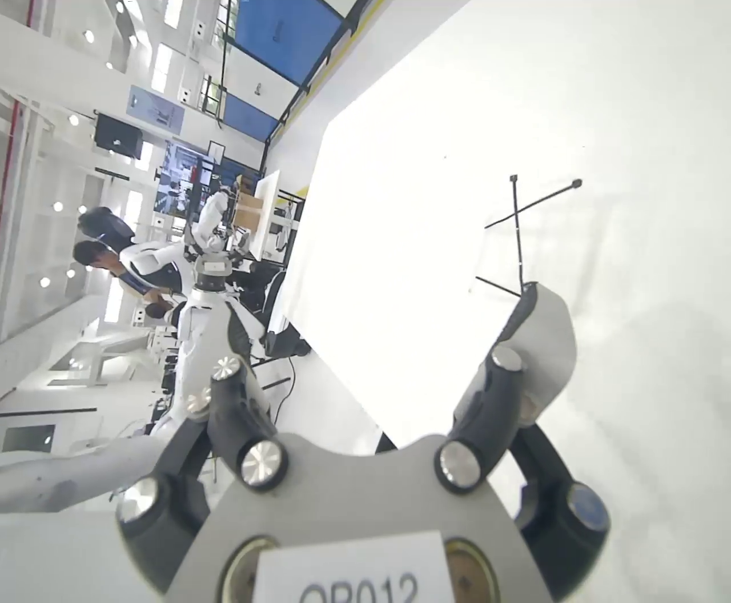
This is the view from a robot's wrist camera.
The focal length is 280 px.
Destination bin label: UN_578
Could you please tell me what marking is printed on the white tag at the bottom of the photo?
It has dark letters and numbers that are partly cut off by the photo's edge and end in 012.
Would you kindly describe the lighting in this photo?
Very bright, with the white surface overexposed.
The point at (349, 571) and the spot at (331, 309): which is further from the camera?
spot at (331, 309)
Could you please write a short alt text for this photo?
A robot gripper reaches toward thin black strips on a white surface, with people and equipment in a bright room behind.
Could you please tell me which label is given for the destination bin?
The destination bin label is UN_578.
